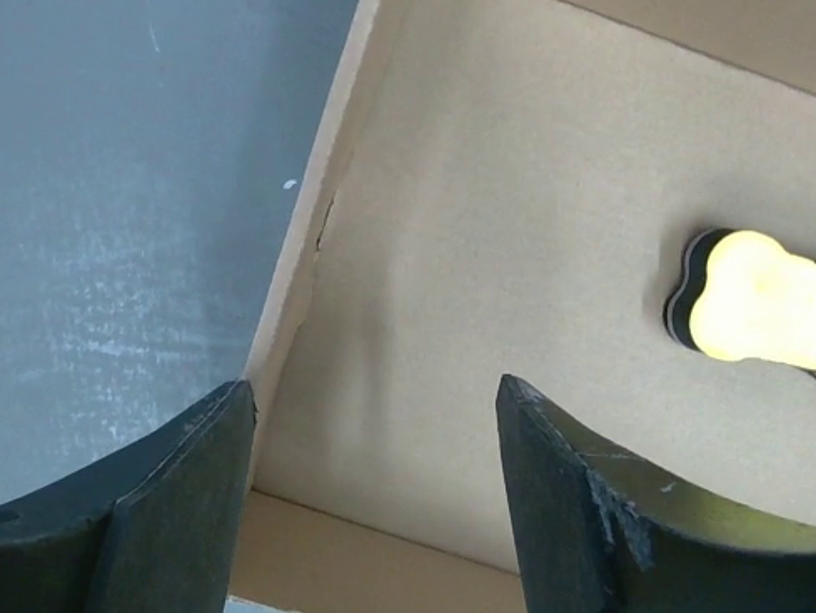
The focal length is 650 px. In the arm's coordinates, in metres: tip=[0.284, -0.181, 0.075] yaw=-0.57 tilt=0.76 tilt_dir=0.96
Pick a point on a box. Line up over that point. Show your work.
Box: at (573, 89)
Where the gripper would land: (368, 350)
Gap right in the picture ~ 0.062 m
Gap up in the picture ~ 0.080 m
Picture right, in the arm's axes = (cos(yaw), sin(yaw)) = (cos(-0.57), sin(-0.57)) = (0.842, -0.540)
Picture up, in the arm's axes = (-sin(yaw), cos(yaw)) = (0.540, 0.842)
Move = gap right * picture right + gap up * picture up = 0.062 * (0.842, -0.540) + 0.080 * (0.540, 0.842) = (0.095, 0.034) m
New position = tip + move = (0.284, -0.181) + (0.095, 0.034) = (0.379, -0.147) m
Length of the move = sqrt(0.095**2 + 0.034**2) = 0.101 m
Lined up before moving (within 0.02 m)? 0.101 >= 0.02, so no
